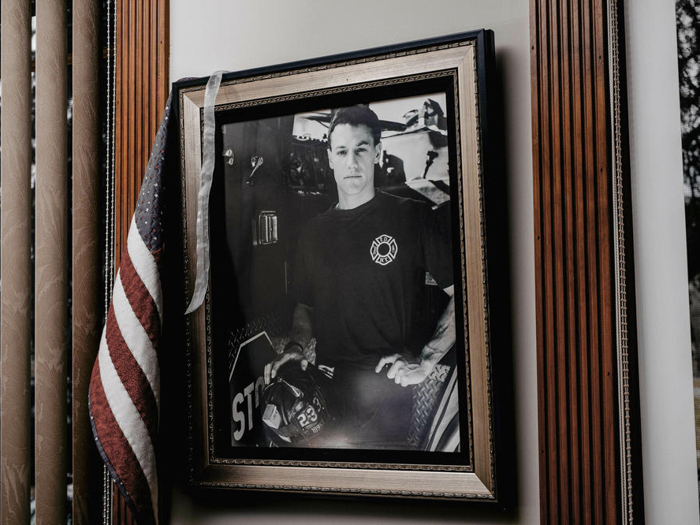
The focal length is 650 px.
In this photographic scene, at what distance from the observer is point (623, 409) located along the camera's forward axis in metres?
0.90

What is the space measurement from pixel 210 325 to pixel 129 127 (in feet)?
1.35

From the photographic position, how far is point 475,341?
3.22 ft

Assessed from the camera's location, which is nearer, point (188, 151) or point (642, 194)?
point (642, 194)

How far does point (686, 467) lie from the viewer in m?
0.68

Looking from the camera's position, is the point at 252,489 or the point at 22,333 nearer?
the point at 252,489

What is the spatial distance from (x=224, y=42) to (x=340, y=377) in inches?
25.3

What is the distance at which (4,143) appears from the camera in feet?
4.30

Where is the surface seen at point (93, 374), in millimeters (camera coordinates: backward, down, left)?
(-1081, 186, 426)

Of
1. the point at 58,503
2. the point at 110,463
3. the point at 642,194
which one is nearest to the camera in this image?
the point at 642,194

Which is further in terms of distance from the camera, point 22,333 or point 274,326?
point 22,333

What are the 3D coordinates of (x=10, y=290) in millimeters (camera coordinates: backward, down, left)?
(-1284, 55, 668)

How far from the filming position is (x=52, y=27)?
1.29 m

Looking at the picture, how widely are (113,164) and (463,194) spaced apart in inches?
27.0

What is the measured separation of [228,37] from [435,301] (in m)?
0.62

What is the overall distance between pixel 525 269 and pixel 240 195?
0.49 meters

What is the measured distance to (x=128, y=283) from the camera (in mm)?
1071

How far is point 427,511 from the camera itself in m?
1.03

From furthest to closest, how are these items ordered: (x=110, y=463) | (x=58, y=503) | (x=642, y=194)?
(x=58, y=503) → (x=110, y=463) → (x=642, y=194)

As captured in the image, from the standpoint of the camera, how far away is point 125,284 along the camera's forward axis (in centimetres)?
107

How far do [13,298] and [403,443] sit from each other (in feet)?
2.69

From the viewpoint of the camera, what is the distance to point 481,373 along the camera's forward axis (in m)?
0.98

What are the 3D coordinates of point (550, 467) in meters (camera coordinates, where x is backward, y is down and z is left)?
(-0.95, 0.30, -0.29)
